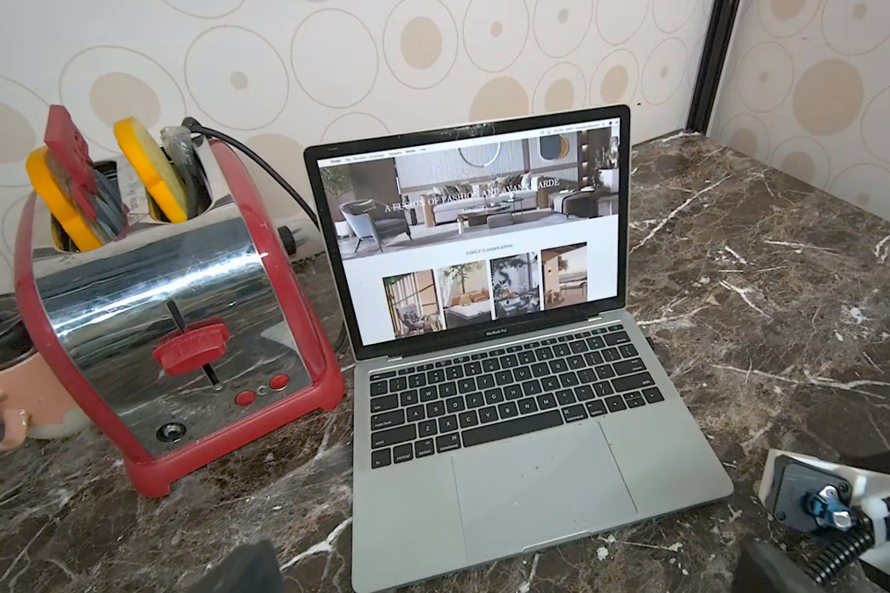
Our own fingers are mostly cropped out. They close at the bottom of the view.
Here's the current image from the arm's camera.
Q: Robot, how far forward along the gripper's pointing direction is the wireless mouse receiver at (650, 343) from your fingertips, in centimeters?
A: Around 36.2 cm forward.
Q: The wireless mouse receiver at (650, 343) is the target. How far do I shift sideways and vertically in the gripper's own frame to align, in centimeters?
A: You'd move 15.7 cm right and 17.0 cm down.
